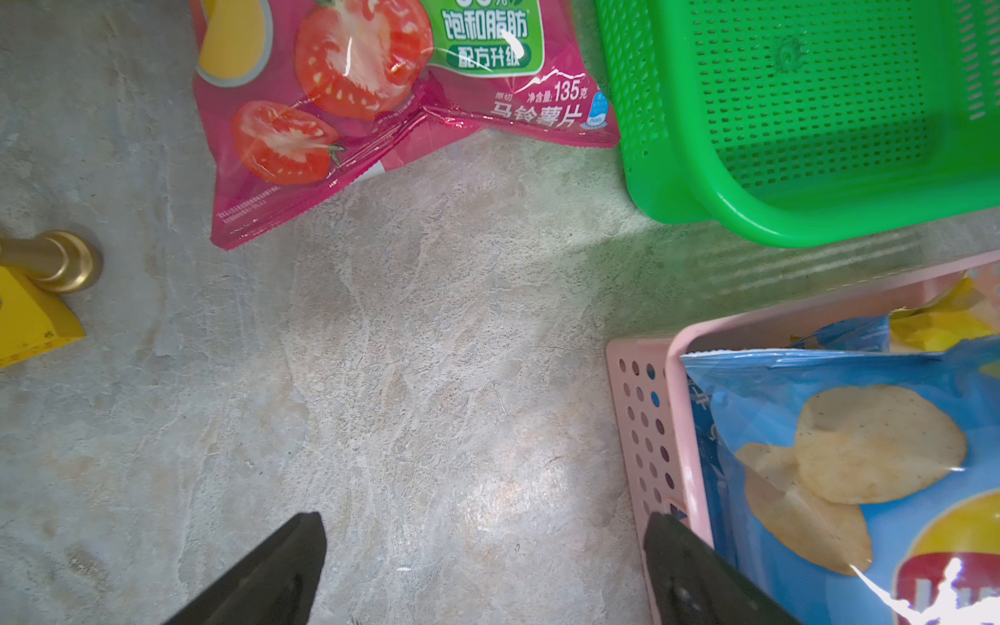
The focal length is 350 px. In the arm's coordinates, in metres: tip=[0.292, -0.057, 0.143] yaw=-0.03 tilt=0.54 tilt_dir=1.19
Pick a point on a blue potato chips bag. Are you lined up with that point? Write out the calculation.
Blue potato chips bag: pixel (894, 595)
Going straight down, the gripper lands at: (447, 416)
Gap right in the picture ≈ 0.148 m
Gap up in the picture ≈ -0.039 m
Picture right, in the arm's axes = (cos(yaw), sin(yaw)) = (cos(-0.03), sin(-0.03)) = (1.000, -0.030)
Picture up, in the arm's axes = (-sin(yaw), cos(yaw)) = (0.030, 1.000)
Move = gap right * picture right + gap up * picture up = 0.148 * (1.000, -0.030) + (-0.039) * (0.030, 1.000) = (0.147, -0.043) m
Target = tip + move = (0.292, -0.057) + (0.147, -0.043) = (0.439, -0.100) m
Length of the move = sqrt(0.147^2 + (-0.043)^2) = 0.153 m
Lined up (within 0.02 m)? 0.153 >= 0.02, so no
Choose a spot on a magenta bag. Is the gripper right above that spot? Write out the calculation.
Magenta bag: pixel (338, 87)
Going straight down, the gripper lands at: (447, 416)
Gap right in the picture ≈ -0.050 m
Gap up in the picture ≈ 0.140 m
Picture right, in the arm's axes = (cos(yaw), sin(yaw)) = (cos(-0.03), sin(-0.03)) = (1.000, -0.030)
Picture up, in the arm's axes = (-sin(yaw), cos(yaw)) = (0.030, 1.000)
Move = gap right * picture right + gap up * picture up = -0.050 * (1.000, -0.030) + 0.140 * (0.030, 1.000) = (-0.046, 0.142) m
Target = tip + move = (0.292, -0.057) + (-0.046, 0.142) = (0.246, 0.085) m
Length of the move = sqrt((-0.046)^2 + 0.142^2) = 0.149 m
Lined up (within 0.02 m)? 0.149 >= 0.02, so no
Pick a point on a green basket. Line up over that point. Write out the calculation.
Green basket: pixel (810, 118)
Going straight down, the gripper lands at: (447, 416)
Gap right in the picture ≈ 0.286 m
Gap up in the picture ≈ 0.210 m
Picture right, in the arm's axes = (cos(yaw), sin(yaw)) = (cos(-0.03), sin(-0.03)) = (1.000, -0.030)
Picture up, in the arm's axes = (-sin(yaw), cos(yaw)) = (0.030, 1.000)
Move = gap right * picture right + gap up * picture up = 0.286 * (1.000, -0.030) + 0.210 * (0.030, 1.000) = (0.292, 0.201) m
Target = tip + move = (0.292, -0.057) + (0.292, 0.201) = (0.584, 0.144) m
Length of the move = sqrt(0.292^2 + 0.201^2) = 0.354 m
Lined up before the move (within 0.02 m)? 0.354 >= 0.02, so no
